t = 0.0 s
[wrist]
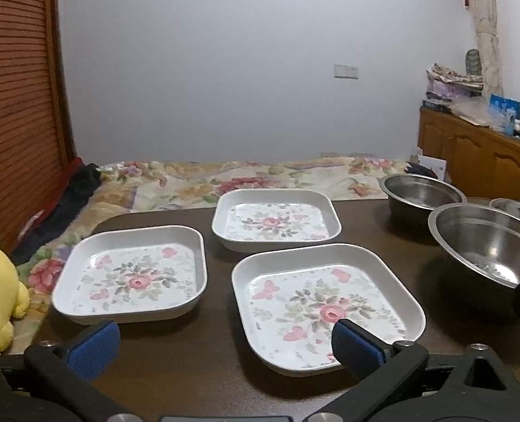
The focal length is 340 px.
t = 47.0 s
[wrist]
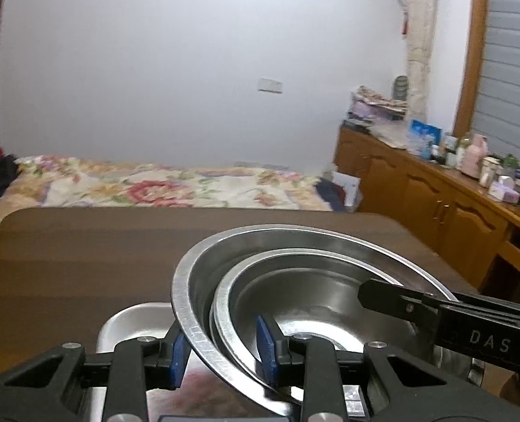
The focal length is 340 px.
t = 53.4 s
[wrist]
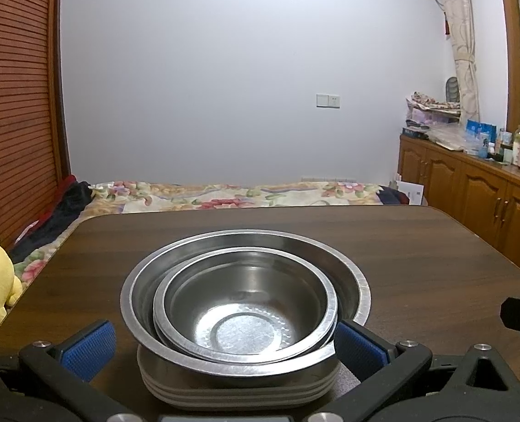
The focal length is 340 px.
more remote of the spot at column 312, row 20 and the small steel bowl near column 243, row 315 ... The spot at column 312, row 20
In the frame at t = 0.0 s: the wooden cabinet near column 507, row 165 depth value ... 1.39 m
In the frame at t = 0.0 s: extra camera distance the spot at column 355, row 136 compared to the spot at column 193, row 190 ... 1.02 m
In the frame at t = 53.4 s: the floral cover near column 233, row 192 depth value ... 1.59 m
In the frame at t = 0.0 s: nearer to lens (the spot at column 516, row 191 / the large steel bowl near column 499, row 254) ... The large steel bowl near column 499, row 254
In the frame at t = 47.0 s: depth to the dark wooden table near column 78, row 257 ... 0.35 m
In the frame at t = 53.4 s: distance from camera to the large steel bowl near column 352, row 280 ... 0.25 m
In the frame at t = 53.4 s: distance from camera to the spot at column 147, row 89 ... 2.12 m
